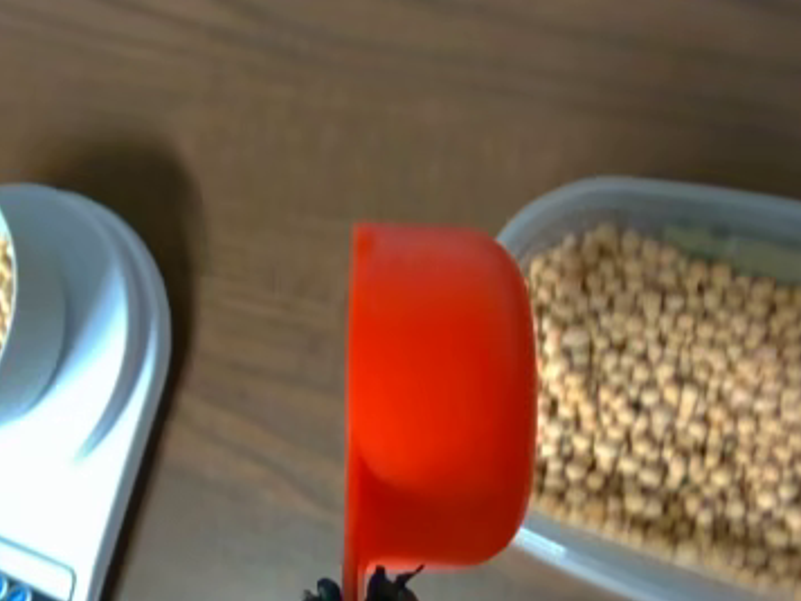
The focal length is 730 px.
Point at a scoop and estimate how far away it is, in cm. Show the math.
Location: (442, 325)
Edge pixels: (349, 427), (533, 432)
Apparent size = √((533 - 349)² + (432 - 427)²) = 184 px
Real size ≈ 2.5 cm
Distance = focal length × real size / apparent size = 730 × 2.5 / 184 = 9.9 cm
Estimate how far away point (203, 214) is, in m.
0.35
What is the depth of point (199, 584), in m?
0.32
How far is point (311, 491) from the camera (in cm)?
31.2
